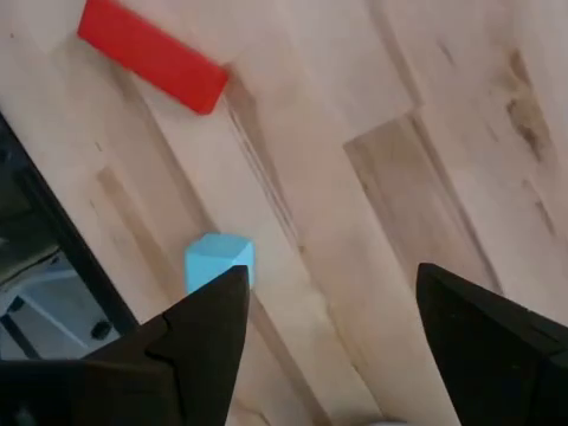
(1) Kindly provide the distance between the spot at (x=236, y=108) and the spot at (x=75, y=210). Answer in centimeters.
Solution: Around 13.2 centimeters
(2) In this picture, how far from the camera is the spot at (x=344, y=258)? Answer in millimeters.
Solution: Around 215 millimeters
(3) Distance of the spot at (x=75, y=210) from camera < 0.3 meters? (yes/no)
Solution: Yes
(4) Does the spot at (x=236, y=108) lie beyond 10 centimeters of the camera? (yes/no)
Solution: Yes
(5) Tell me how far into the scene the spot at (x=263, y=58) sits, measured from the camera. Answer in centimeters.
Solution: Around 19.2 centimeters
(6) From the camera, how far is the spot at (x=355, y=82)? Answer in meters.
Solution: Around 0.184 meters
